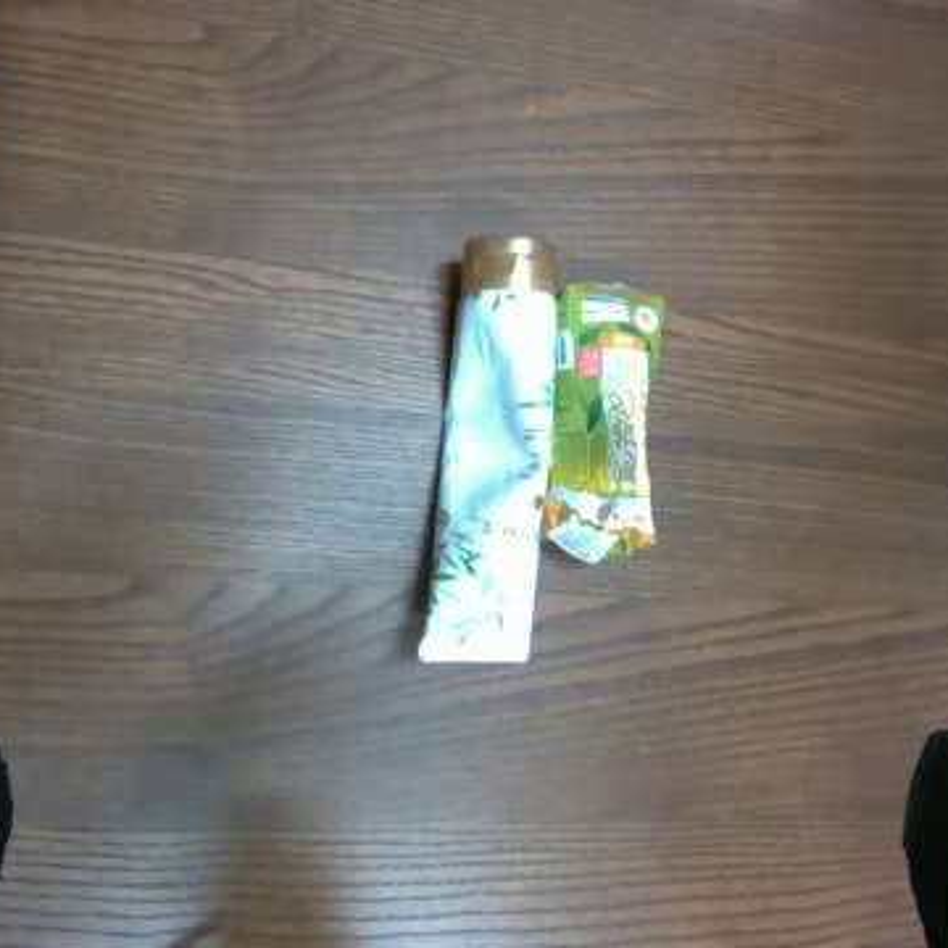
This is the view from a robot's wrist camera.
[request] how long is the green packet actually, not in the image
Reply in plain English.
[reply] I make the green packet about 140 mm.
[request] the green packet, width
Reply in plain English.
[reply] Close to 44 mm.
